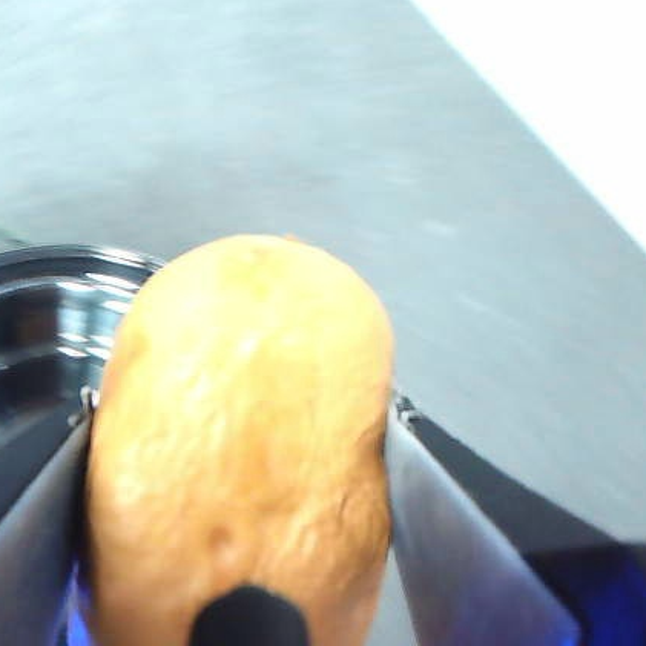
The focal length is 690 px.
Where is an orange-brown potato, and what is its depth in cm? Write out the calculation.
Location: (237, 470)
Endpoints: (236, 585), (244, 235)
Span in pixels = √((244 - 236)² + (585 - 235)²) = 350 px
Real span ≈ 5.9 cm
Depth = focal length × real span / span in pixels = 690 × 5.9 / 350 = 11.6 cm
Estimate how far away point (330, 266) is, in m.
0.13
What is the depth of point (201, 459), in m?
0.11
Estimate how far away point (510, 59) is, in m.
0.76
